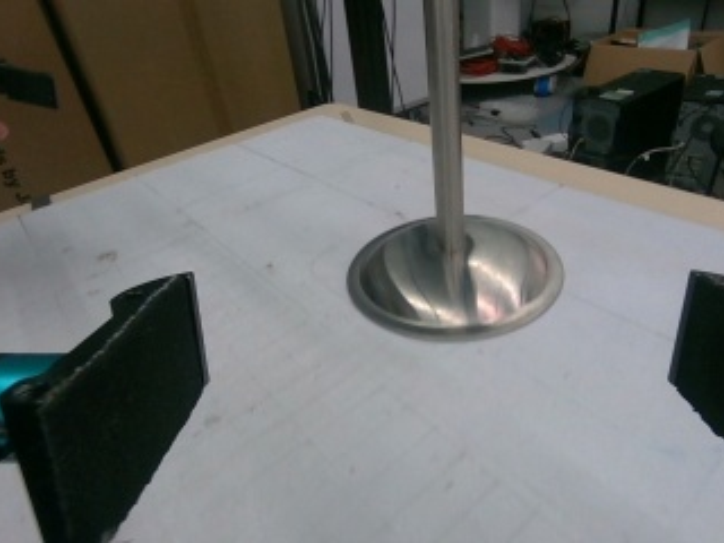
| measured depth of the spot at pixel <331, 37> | 166.8 centimeters |
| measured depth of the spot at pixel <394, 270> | 34.4 centimeters |
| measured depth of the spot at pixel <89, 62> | 165.4 centimeters |
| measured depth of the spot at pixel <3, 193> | 170.9 centimeters |
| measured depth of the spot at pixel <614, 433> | 21.8 centimeters |
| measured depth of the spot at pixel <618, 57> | 233.8 centimeters |
